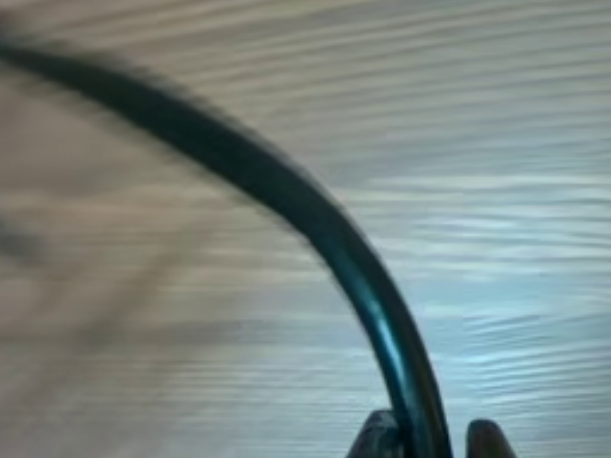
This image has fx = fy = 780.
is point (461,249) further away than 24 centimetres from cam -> Yes.
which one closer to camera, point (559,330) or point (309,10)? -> Point (559,330).
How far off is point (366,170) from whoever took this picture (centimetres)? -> Approx. 41.1 centimetres.
